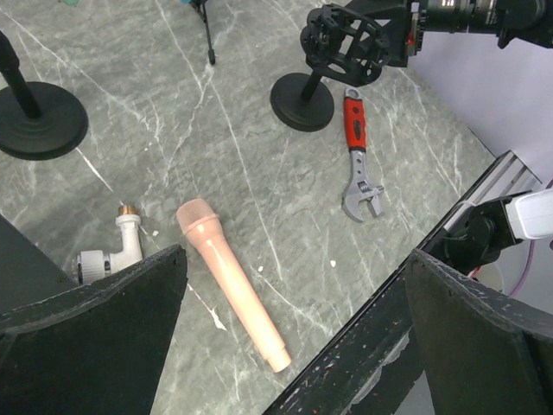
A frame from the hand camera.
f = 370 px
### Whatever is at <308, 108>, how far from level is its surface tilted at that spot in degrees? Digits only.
5

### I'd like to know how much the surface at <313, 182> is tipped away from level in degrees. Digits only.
0

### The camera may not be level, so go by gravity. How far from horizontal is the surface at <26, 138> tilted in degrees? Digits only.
8

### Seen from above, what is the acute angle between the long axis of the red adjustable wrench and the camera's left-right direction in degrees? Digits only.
87

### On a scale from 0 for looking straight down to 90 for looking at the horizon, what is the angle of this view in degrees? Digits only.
26

